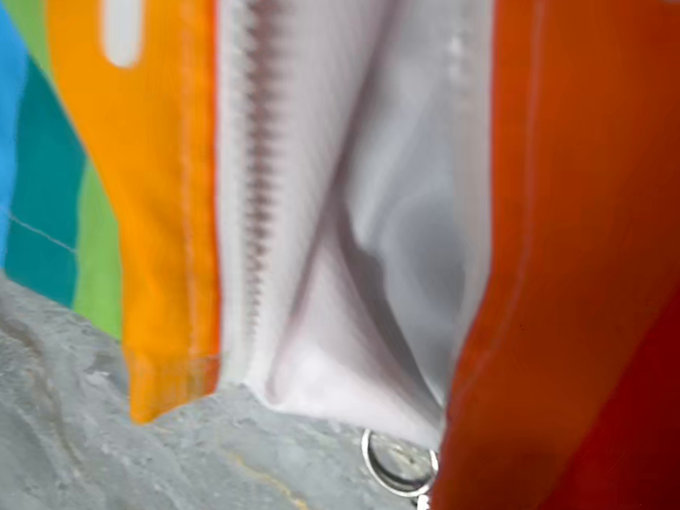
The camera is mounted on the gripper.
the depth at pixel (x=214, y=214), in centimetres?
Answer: 10.8
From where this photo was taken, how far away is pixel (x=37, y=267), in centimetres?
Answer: 16.9
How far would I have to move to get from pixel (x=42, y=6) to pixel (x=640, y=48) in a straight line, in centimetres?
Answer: 10.1
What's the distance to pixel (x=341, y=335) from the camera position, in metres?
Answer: 0.129
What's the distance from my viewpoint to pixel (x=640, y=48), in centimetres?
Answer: 6.9
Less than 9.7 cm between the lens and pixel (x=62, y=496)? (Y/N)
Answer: N
